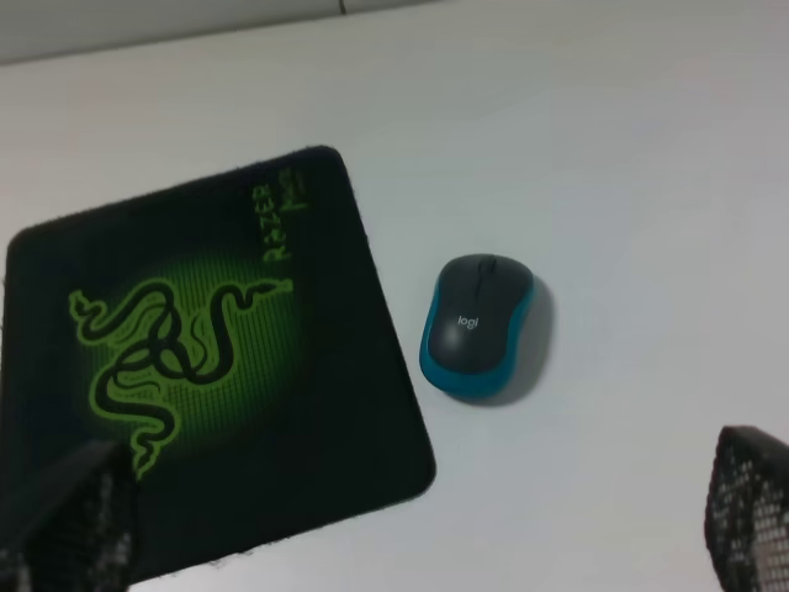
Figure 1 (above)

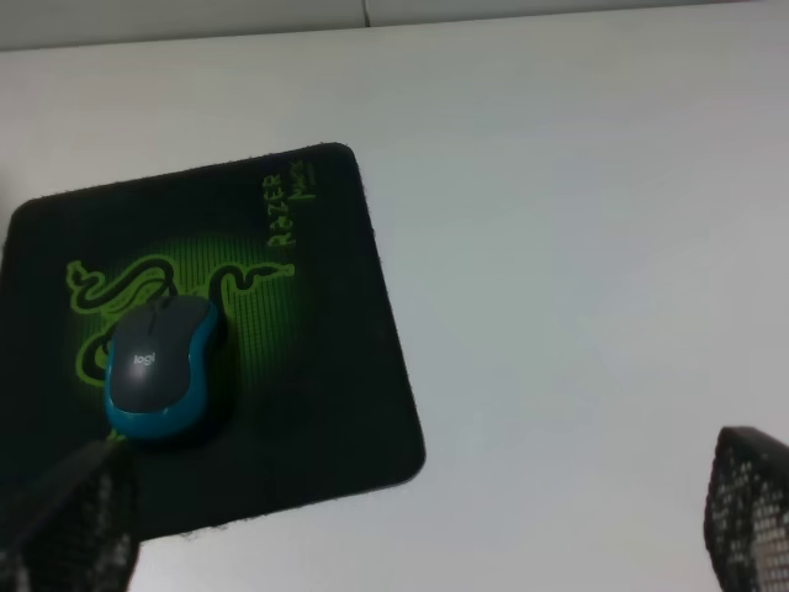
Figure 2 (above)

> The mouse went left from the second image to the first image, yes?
No
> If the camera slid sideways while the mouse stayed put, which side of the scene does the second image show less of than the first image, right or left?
Left
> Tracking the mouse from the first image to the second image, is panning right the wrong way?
Yes
